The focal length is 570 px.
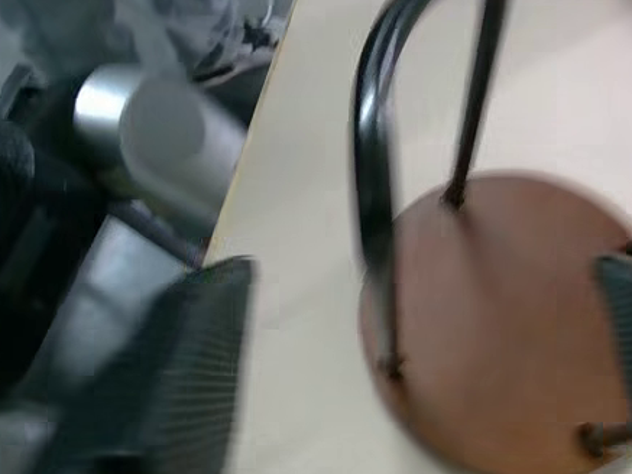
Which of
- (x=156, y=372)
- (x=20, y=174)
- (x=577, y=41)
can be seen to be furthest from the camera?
(x=20, y=174)

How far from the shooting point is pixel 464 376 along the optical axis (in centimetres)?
18.5

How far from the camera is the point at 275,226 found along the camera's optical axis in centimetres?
22.1

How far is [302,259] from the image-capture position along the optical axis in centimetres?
21.4

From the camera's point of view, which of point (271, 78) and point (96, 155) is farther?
point (96, 155)

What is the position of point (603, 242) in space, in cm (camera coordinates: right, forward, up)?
(10.3, 19.8, -0.2)

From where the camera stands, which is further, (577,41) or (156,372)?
(577,41)

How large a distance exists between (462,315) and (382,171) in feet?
0.40

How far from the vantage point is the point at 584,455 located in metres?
0.17

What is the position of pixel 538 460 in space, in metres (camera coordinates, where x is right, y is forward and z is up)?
(0.068, 0.173, -0.069)

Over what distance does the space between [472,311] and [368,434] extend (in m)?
0.05

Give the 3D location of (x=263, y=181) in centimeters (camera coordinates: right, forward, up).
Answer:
(-2.0, 23.0, 2.2)

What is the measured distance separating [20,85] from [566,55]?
3.418ft

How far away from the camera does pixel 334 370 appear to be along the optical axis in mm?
196

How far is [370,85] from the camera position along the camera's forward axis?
8.3cm

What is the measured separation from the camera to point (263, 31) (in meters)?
1.07

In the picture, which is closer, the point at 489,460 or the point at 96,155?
the point at 489,460

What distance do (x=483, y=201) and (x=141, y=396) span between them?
16.9cm

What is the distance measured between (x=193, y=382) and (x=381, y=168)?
0.128 ft

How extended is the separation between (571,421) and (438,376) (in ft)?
0.14

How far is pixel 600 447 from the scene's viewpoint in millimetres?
170

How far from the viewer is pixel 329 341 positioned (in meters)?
0.20

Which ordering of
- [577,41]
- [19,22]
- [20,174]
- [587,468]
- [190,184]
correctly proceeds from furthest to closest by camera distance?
[19,22]
[190,184]
[20,174]
[577,41]
[587,468]
